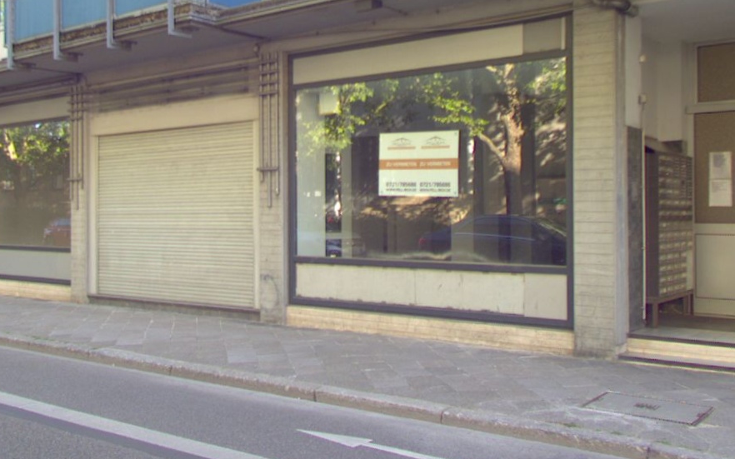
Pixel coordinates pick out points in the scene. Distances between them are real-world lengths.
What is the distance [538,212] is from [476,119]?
10.6 feet

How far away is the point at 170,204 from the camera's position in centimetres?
1160

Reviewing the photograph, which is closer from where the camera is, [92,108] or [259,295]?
[259,295]

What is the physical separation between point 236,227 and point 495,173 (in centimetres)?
609

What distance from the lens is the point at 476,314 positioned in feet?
29.8

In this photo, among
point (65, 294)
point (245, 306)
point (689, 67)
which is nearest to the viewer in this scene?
point (689, 67)

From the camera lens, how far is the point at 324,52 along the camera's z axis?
10043 mm

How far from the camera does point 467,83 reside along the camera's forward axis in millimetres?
10188

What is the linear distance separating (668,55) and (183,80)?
614 centimetres

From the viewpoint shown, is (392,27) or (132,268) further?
(132,268)

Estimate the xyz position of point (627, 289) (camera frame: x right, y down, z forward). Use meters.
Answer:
(2.41, 0.55, 8.35)

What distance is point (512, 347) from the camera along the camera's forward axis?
8.81 m

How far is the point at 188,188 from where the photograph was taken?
37.5 feet

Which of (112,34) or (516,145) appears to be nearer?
(112,34)

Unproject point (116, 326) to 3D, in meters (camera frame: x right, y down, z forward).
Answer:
(-3.29, 1.24, 10.58)

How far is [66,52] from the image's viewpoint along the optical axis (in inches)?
422

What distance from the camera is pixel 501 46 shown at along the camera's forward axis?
29.0 ft

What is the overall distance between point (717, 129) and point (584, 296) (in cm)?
307

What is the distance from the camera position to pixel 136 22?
389 inches

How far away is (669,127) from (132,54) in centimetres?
682

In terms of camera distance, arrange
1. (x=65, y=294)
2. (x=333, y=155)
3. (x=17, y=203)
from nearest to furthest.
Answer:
(x=333, y=155), (x=65, y=294), (x=17, y=203)

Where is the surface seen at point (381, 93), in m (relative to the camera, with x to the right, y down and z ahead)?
(0.15, -1.73, 10.94)

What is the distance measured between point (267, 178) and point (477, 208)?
535cm
